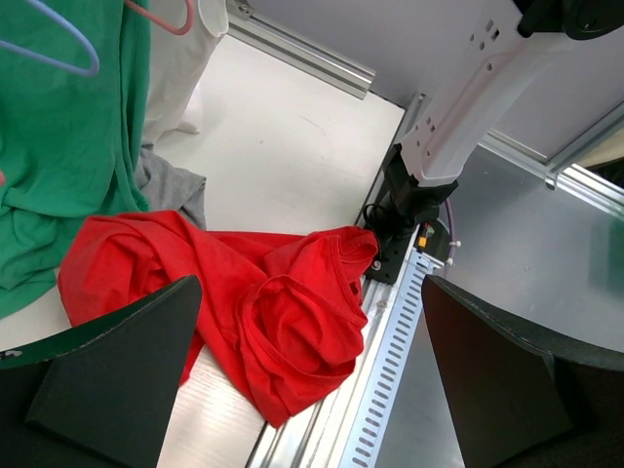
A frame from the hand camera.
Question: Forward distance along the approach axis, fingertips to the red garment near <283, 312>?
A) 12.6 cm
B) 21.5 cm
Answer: A) 12.6 cm

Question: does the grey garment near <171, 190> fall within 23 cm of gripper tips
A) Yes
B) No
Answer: B) No

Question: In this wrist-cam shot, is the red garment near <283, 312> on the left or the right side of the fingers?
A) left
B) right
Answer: A) left

